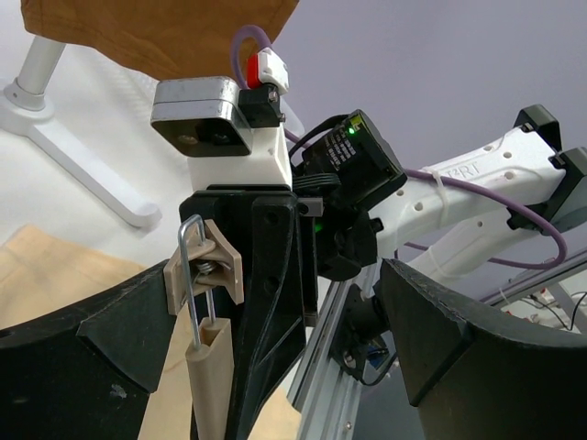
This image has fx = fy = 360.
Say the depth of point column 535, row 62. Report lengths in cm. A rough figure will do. Approximately 64 centimeters.
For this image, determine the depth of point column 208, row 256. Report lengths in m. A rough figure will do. That's 0.15 meters.
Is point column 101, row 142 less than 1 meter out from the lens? Yes
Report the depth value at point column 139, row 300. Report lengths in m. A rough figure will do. Estimated at 0.11 meters.
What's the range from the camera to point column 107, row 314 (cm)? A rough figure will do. Looks like 9 centimeters.
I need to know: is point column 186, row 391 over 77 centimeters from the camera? No
